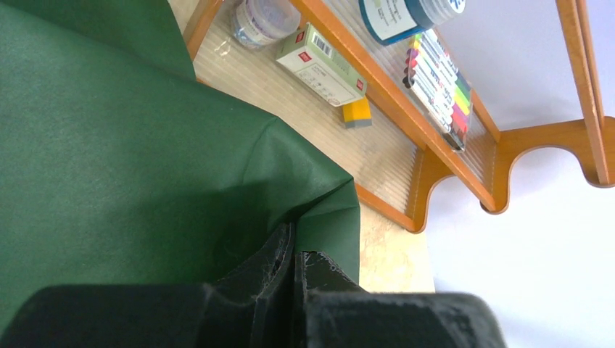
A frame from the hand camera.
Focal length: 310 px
The surface at 545,53 or the surface at 245,169, which one's closer?
The surface at 245,169
Find the real distance, not the image one, between the surface at 136,221 and the surface at 545,53. Give it in inches.
23.6 inches
The surface at 75,248 — depth? Give it in inches.
5.1 inches
